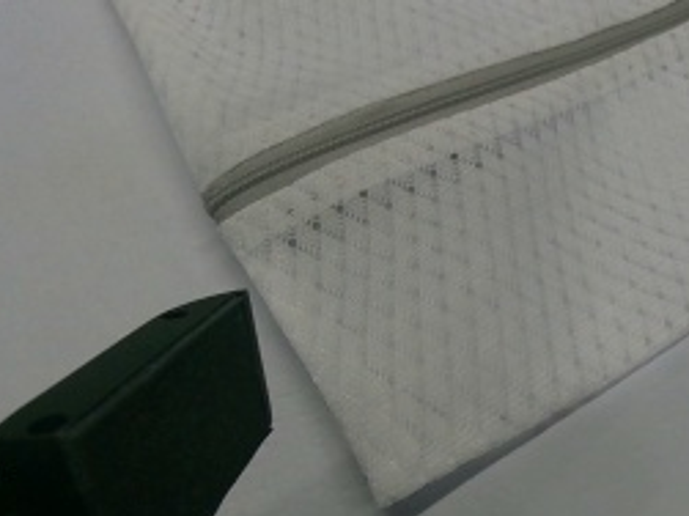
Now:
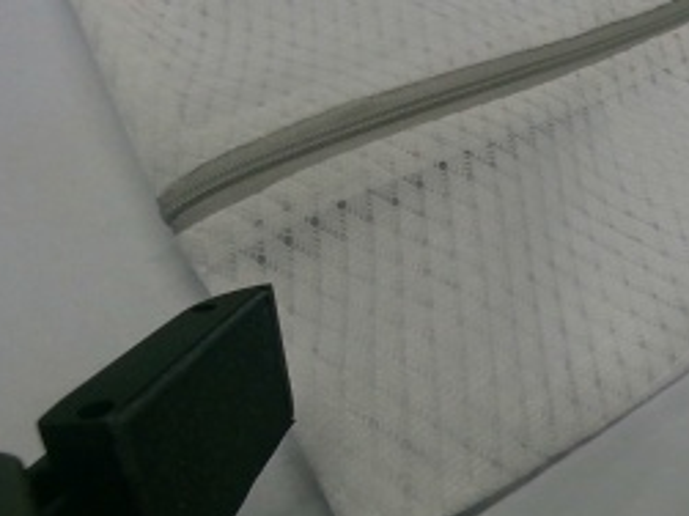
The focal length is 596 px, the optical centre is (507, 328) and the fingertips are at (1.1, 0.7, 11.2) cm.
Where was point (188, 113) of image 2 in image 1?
[228, 119]
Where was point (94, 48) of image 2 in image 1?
[148, 67]
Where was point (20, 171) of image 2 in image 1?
[84, 177]
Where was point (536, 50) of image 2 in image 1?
[540, 53]
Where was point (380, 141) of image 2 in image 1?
[398, 137]
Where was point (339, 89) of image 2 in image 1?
[361, 93]
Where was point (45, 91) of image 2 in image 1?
[106, 108]
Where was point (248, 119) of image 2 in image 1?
[280, 122]
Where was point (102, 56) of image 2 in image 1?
[155, 74]
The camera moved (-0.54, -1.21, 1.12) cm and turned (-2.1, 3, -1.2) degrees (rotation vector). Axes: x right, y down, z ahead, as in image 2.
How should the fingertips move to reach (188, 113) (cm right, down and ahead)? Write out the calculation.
Same point in image 1: (228, 119)
Lens distortion: small
With the camera's turn undone = (228, 119) rotated by (2.1, -3, 1.2) degrees = (190, 82)
Parallax in y = 82 − 113 = -31 px
Pixels from centre = 82 − 328 = -246 px
Depth = (focal length × move down − pixels from centre × move ahead) ÷ parallax = (596 × (-1.21) − (-246) × 1.12) ÷ (-31) = (-721.16 − (-275.52)) ÷ (-31) = -445.64 ÷ (-31) = 14.4 cm
Right of the camera = (x − centre x) × depth ÷ focal length = (188 − 507) × 14.4 ÷ 596 = -7.7 cm
Down from the camera = (y − centre y) × depth ÷ focal length = (113 − 328) × 14.4 ÷ 596 = -5.2 cm
Offset = (right, down, depth) − fingertips = (-7.7, -5.2, 14.4) − (1.1, 0.7, 11.2) = (-8.8, -5.9, 3.2) cm
Is that point where the fingertips would close? no
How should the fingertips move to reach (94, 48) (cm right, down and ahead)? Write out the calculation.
Same point in image 1: (148, 67)
Lens distortion: small
With the camera's turn undone = (148, 67) rotated by (2.1, -3, 1.2) degrees = (103, 23)
Parallax in y = 23 − 48 = -25 px
Pixels from centre = 23 − 328 = -305 px
Depth = (focal length × move down − pixels from centre × move ahead) ÷ parallax = (596 × (-1.21) − (-305) × 1.12) ÷ (-25) = (-721.16 − (-341.6)) ÷ (-25) = -379.56 ÷ (-25) = 15.2 cm
Right of the camera ≈ -10.7 cm
Down from the camera ≈ -7.2 cm
Offset = (right, down, depth) − fingertips = (-10.7, -7.2, 15.2) − (1.1, 0.7, 11.2) = (-11.8, -7.9, 4.0) cm
Is that point where the fingertips would close? no
